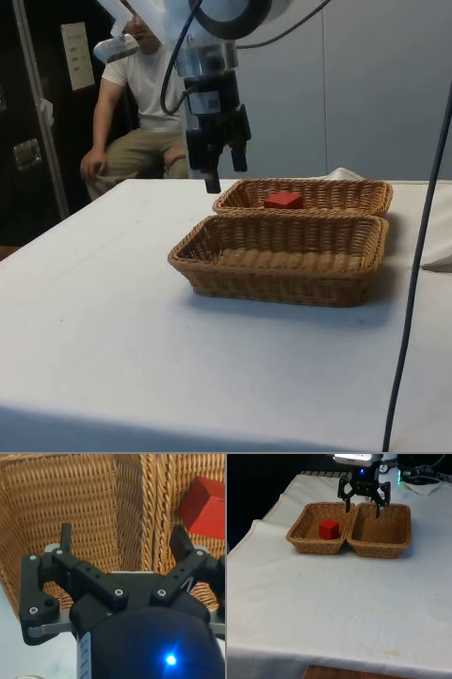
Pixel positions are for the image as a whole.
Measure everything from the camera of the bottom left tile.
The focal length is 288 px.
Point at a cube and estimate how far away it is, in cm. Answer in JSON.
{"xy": [209, 508], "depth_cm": 32.0}
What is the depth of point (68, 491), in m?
0.351
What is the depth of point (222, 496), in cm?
32.0
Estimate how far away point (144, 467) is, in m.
0.284
